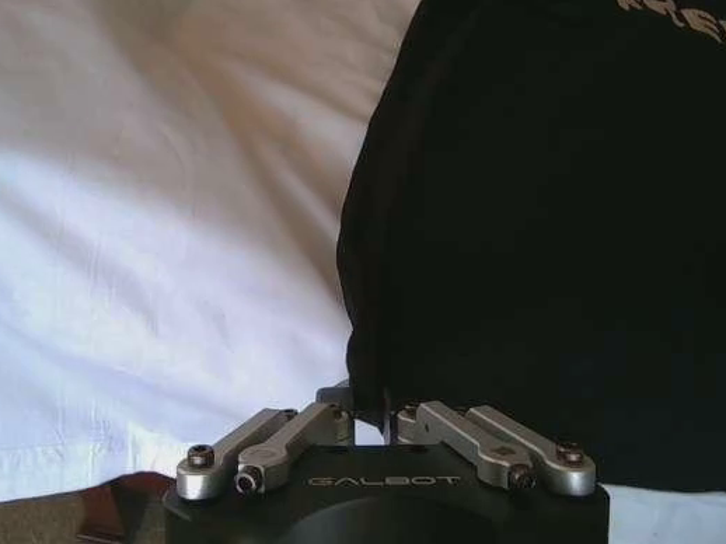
Which is closest to the camera between the spot at (212, 115) and the spot at (339, 104)?
=> The spot at (212, 115)
For the spot at (422, 241) and the spot at (374, 307), how much farther from the camera is the first, in centimeters?
=> 4.5 cm
Where along the depth axis is the spot at (269, 173), counting from the camera, in centimeters?
=> 26.8 cm
For this image, determine the depth of the spot at (10, 481). Answer in centimeters.
=> 24.2 cm
I'd like the distance from the camera to the spot at (208, 220). Answer in centimeters.
=> 23.4 cm
Next, the distance between the spot at (374, 307) and the spot at (10, 481). Answer in centimeters.
=> 18.5 cm
